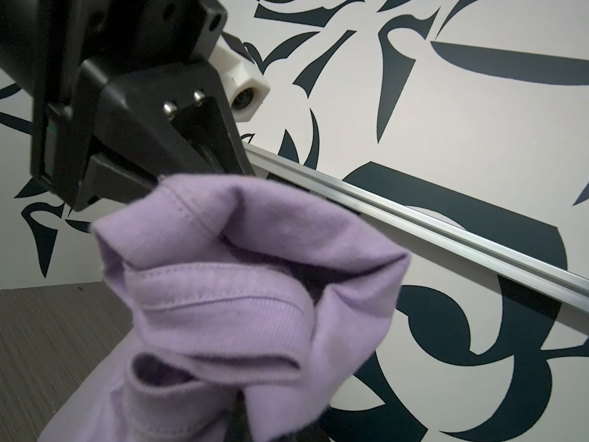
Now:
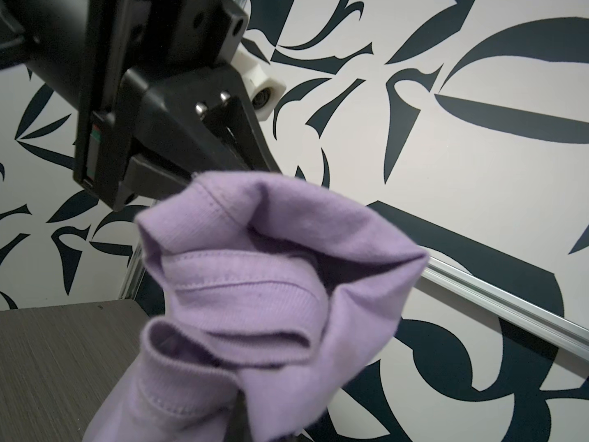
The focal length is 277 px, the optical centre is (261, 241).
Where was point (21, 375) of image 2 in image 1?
out of view
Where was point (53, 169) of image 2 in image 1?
[17, 137]
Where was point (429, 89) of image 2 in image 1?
[425, 36]
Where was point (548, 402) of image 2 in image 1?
[550, 362]
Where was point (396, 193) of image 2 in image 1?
[390, 151]
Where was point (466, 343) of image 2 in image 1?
[463, 305]
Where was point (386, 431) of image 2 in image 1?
[381, 402]
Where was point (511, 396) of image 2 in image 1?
[511, 357]
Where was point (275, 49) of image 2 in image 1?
[258, 4]
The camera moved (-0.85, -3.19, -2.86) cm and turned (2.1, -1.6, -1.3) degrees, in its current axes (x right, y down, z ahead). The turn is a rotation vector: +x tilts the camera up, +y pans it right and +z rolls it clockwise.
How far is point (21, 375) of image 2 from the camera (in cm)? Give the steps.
Match in image 1: out of view, so can't triangulate
Depth: about 41.6 cm
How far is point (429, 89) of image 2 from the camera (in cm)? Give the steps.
Match in image 1: (425, 36)
Lens distortion: small, but non-square pixels can throw off triangulation
Depth: about 41.1 cm
